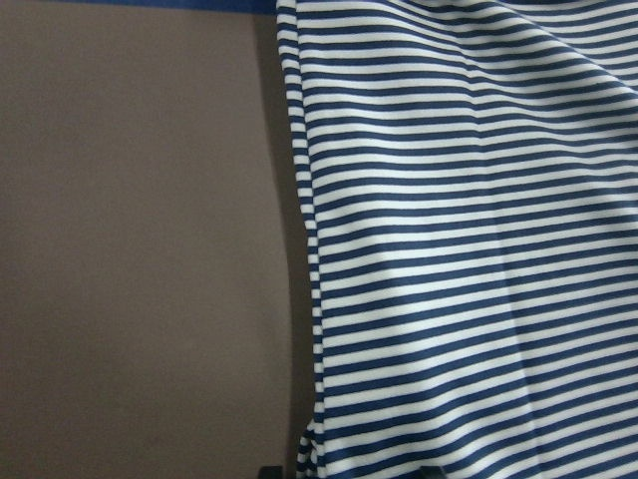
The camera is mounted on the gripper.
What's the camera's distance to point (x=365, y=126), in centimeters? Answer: 18.2 cm
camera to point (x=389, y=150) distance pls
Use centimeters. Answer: 18.4 cm
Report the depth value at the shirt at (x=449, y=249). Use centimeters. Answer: 18.4 cm
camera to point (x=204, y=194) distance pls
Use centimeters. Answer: 17.3 cm
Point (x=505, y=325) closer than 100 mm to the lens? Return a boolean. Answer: False
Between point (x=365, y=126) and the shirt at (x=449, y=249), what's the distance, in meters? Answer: 0.059 m
